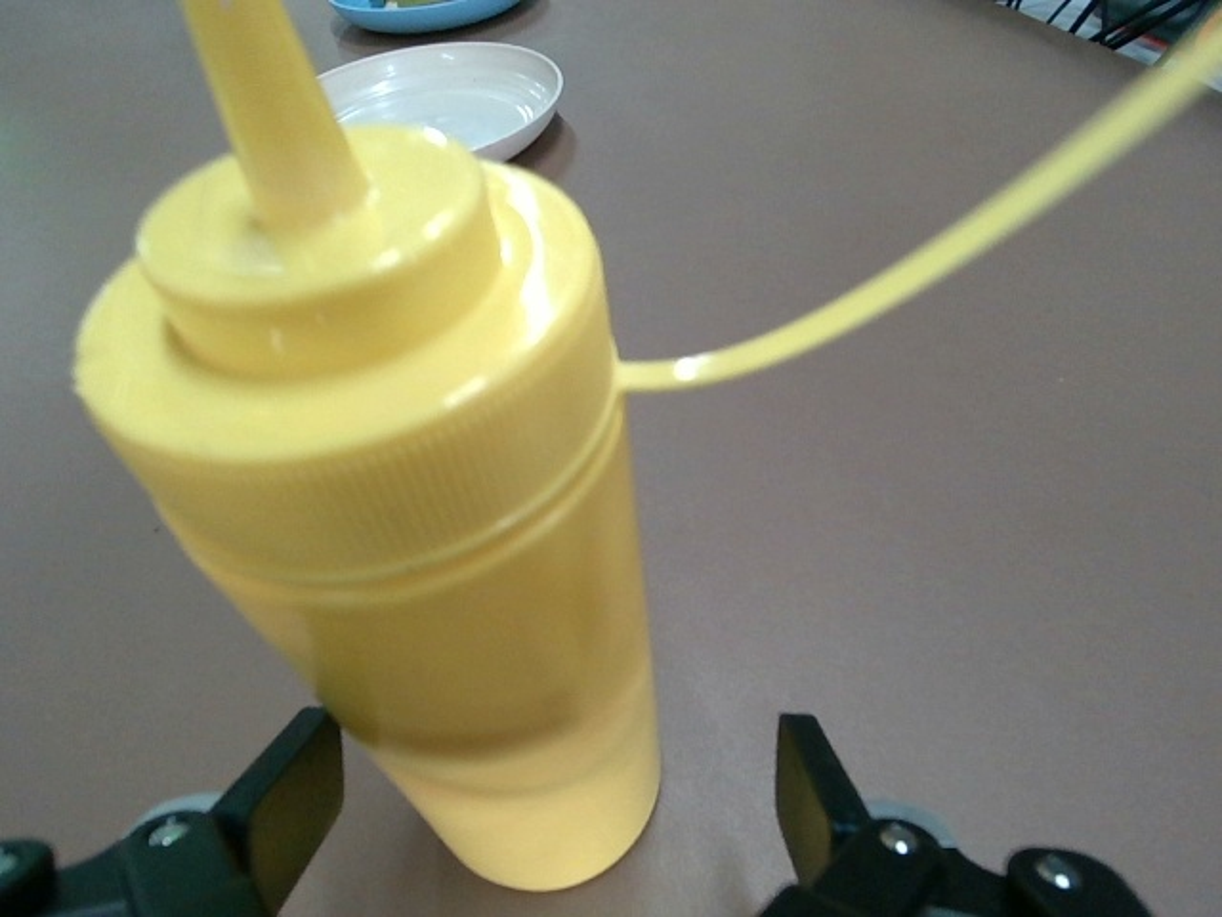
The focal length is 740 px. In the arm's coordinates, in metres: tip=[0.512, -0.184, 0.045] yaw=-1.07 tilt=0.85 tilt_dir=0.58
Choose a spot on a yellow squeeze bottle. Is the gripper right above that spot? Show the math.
Yellow squeeze bottle: at (346, 362)
Spot straight below the gripper: (567, 730)
Error right in the picture ≈ -0.005 m
Error up in the picture ≈ -0.007 m, ignoring height (the point only appears above the landing spot because of the viewpoint)
Picture right, in the arm's axes = (cos(yaw), sin(yaw)) = (cos(-1.07), sin(-1.07)) = (0.480, -0.877)
Picture up, in the arm's axes = (-sin(yaw), cos(yaw)) = (0.877, 0.480)
Move = error right · picture right + error up · picture up = -0.005 · (0.480, -0.877) + (-0.007) · (0.877, 0.480) = (-0.009, 0.001) m
Target = tip + move = (0.512, -0.184) + (-0.009, 0.001) = (0.503, -0.183) m
Length of the move = √((-0.009)² + 0.001²) = 0.009 m
Lined up (within 0.02 m)? 0.009 < 0.02, so yes
